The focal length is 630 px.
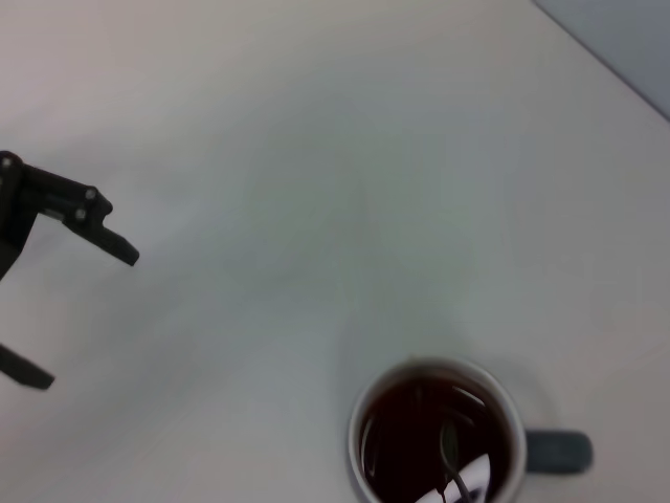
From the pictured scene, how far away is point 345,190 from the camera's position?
447mm

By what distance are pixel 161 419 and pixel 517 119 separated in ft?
1.03

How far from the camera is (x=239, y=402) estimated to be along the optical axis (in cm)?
39.3

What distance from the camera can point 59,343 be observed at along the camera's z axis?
426 mm

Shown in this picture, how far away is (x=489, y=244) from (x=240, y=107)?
0.21 metres

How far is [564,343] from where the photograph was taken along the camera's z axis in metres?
0.39

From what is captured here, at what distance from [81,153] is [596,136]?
0.38 m

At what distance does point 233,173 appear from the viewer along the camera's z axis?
463 millimetres

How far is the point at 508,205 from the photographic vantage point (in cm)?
42.8

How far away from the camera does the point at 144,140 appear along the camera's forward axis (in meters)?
0.48

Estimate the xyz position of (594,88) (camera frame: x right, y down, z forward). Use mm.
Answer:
(180, -117, 457)

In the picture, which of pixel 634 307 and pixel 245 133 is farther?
pixel 245 133

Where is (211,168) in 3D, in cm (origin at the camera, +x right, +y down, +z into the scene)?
(-9.6, -6.2, 46.7)

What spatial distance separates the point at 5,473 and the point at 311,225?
0.800 feet

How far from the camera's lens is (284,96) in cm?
48.4

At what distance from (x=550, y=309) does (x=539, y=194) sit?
3.23 inches

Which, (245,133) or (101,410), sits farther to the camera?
(245,133)

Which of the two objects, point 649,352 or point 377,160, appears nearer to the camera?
point 649,352

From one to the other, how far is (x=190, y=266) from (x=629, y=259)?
287 millimetres

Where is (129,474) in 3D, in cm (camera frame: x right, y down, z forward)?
(-12.6, 13.1, 38.0)

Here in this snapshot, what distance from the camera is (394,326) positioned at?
0.40 metres
